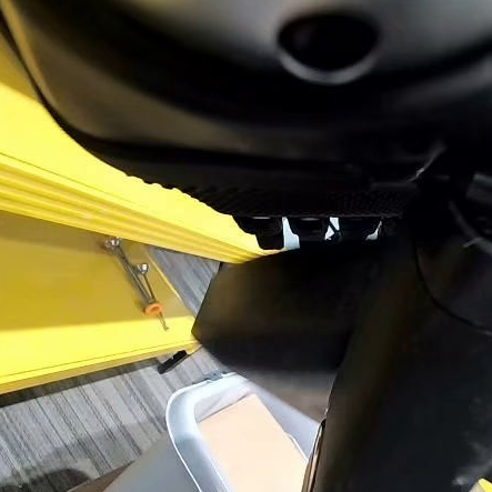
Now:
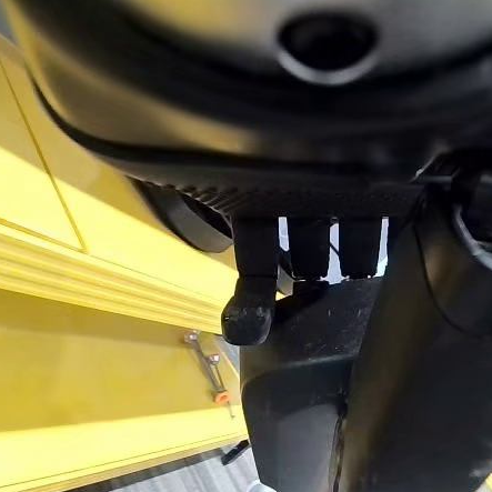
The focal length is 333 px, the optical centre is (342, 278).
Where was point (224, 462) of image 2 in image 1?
[161, 371]
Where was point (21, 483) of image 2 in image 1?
out of view
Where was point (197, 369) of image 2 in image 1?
[122, 278]
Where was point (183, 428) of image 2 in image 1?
[109, 339]
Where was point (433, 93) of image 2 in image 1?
on the gripper
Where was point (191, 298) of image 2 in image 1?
[89, 198]
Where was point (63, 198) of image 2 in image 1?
out of view
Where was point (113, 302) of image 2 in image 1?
out of view
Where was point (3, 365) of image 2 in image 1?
out of view
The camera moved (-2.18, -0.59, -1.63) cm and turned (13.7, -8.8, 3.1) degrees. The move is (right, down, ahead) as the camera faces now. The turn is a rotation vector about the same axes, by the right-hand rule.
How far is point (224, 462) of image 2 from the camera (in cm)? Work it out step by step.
In image 1: (161, 371)
Lens distortion: small
Without the rotation = (161, 371) rotated by (-13.7, 8.8, -3.1) degrees = (216, 464)
Disparity in x = 216 - 224 = -8 px, too small to triangulate
Depth by eye: about 110.0 cm
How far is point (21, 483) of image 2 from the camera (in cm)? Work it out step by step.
In image 1: out of view, so can't triangulate
Depth by eye: about 46.2 cm
